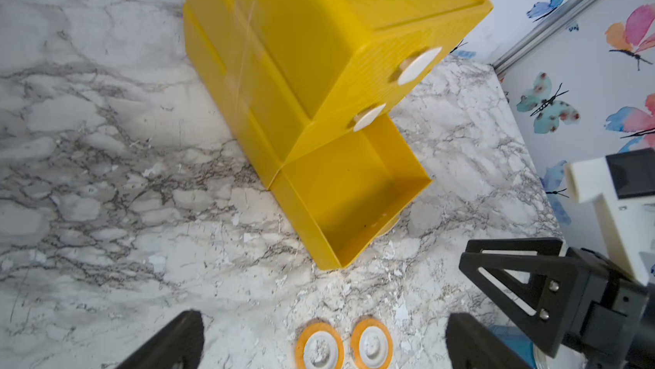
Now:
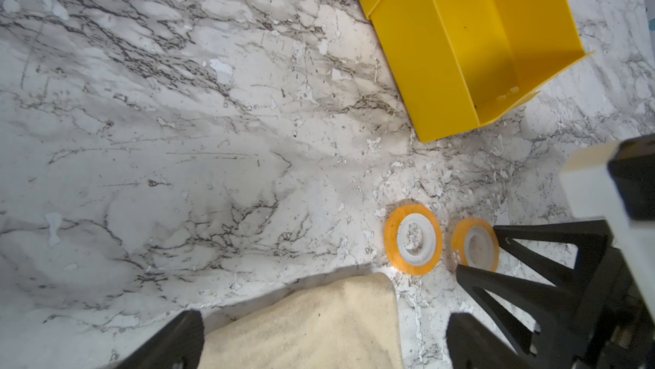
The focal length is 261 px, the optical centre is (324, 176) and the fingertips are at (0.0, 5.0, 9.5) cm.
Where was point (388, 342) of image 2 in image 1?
out of view
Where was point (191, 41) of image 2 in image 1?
[134, 247]
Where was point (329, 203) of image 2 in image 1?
[246, 341]
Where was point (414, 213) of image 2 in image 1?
[317, 332]
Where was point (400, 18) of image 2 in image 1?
[283, 197]
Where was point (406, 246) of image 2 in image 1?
[315, 360]
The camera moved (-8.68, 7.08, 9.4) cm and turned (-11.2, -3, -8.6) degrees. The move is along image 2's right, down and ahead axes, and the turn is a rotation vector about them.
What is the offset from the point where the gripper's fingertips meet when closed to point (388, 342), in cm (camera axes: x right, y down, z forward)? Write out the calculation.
Same point in image 1: out of view, so can't triangulate
Depth ≈ 19.3 cm
Right of the camera ≈ 4.7 cm
Down from the camera ≈ 11.5 cm
From the fingertips = (right, down, depth) - fingertips = (4.7, 11.5, 19.3) - (0.0, 5.0, 9.5) = (4.7, 6.5, 9.8) cm
Between the fingers? no
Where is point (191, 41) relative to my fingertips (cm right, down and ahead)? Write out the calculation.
Same point in image 1: (134, 247)
Lens distortion: small, but non-square pixels can throw off triangulation
Depth ≈ 17.4 cm
Right of the camera ≈ -8.9 cm
Down from the camera ≈ -8.5 cm
From the fingertips = (right, down, depth) - fingertips = (-8.9, -8.5, 17.4) - (0.0, 5.0, 9.5) = (-8.9, -13.5, 7.9) cm
Between the fingers? no
